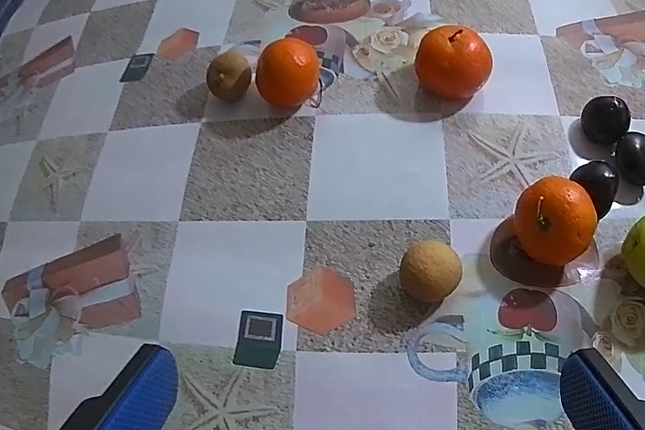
Question: Would you mind estimating how wide the small tan round fruit near (430,268) is? Answer in mm.
Answer: 25 millimetres.

